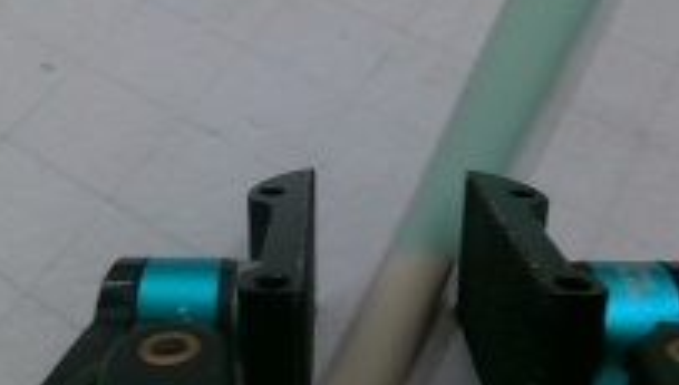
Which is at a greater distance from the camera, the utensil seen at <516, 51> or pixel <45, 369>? utensil seen at <516, 51>
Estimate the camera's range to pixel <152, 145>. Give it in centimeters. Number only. 12.4
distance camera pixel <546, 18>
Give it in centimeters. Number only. 13.9
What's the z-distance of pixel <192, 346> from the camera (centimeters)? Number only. 6.8
